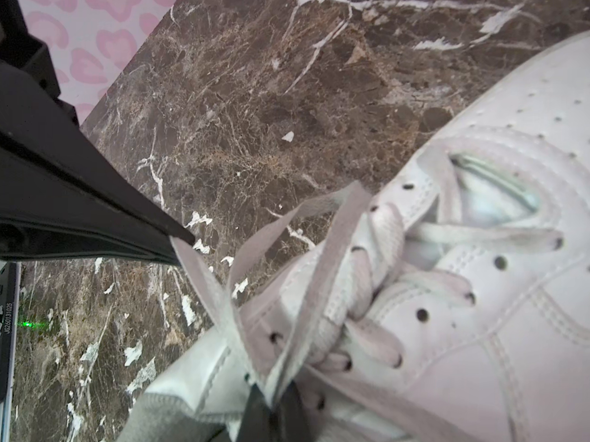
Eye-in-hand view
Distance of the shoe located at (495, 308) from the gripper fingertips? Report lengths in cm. Around 7.0 centimetres.
